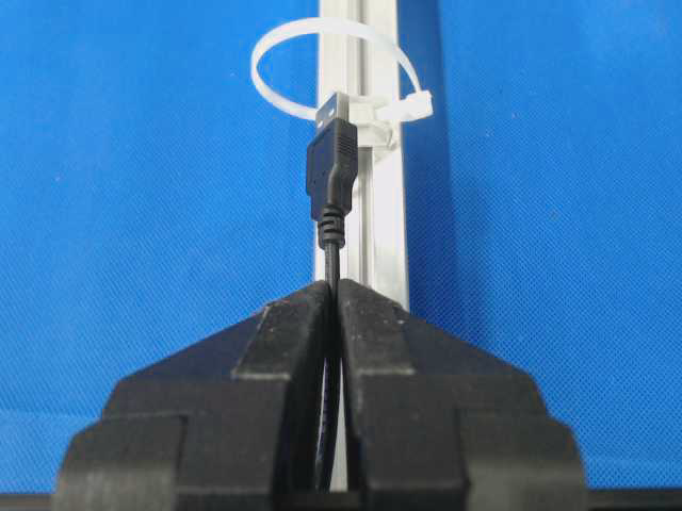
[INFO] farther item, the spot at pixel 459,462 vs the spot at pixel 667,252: The spot at pixel 667,252.
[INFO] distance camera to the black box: No black box in this image.
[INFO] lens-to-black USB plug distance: 7 inches.
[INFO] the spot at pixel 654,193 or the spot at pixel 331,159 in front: The spot at pixel 331,159.
